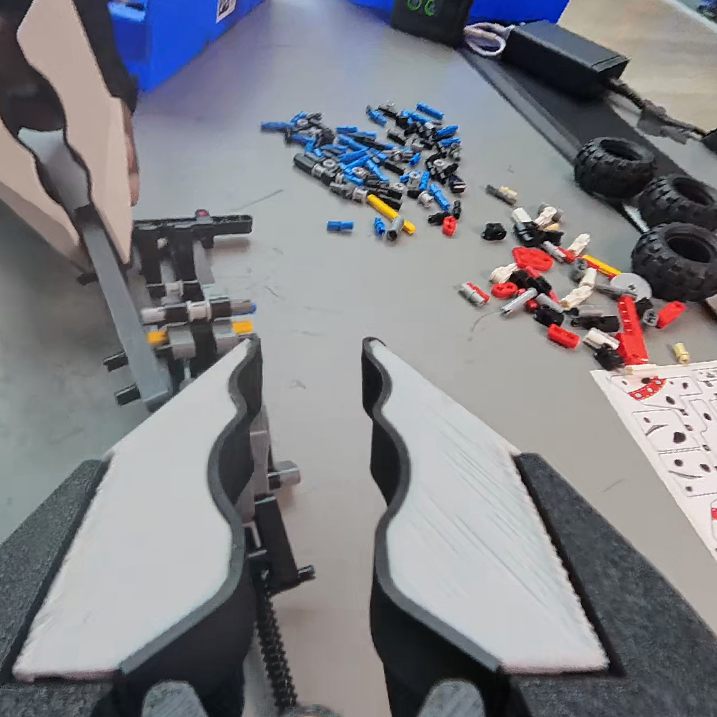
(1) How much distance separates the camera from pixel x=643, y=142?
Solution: 51.9cm
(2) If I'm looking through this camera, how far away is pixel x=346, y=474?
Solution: 22.1cm
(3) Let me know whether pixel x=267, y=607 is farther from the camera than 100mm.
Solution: Yes
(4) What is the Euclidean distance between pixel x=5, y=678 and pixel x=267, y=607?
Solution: 12.3cm
